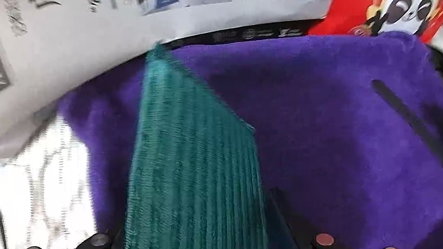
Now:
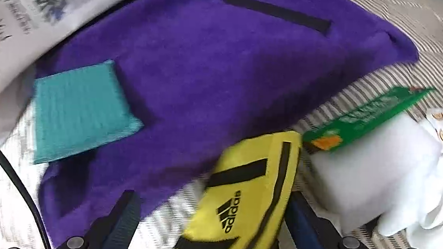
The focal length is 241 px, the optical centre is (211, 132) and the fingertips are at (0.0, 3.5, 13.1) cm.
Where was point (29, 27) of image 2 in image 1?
[99, 0]
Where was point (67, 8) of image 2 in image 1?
out of view
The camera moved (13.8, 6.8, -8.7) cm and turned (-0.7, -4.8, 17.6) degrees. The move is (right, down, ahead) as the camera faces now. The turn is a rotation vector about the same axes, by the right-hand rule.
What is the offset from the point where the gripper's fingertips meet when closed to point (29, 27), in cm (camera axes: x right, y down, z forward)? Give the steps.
Match in image 1: (99, 0)
Lens distortion: too large to triangulate
Estimated depth ≈ 19.6 cm
Right of the camera ≈ -20.7 cm
Down from the camera ≈ -11.8 cm
From the fingertips = (right, down, depth) - fingertips = (-20.7, -11.8, 19.6) - (0.0, 3.5, 13.1) = (-20.7, -15.3, 6.5) cm
Between the fingers? no
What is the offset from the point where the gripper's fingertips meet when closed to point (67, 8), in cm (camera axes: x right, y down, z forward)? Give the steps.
Match in image 1: out of view, so can't triangulate
Estimated depth ≈ 21.5 cm
Right of the camera ≈ -16.7 cm
Down from the camera ≈ -14.3 cm
From the fingertips = (right, down, depth) - fingertips = (-16.7, -14.3, 21.5) - (0.0, 3.5, 13.1) = (-16.7, -17.8, 8.4) cm
Between the fingers? no
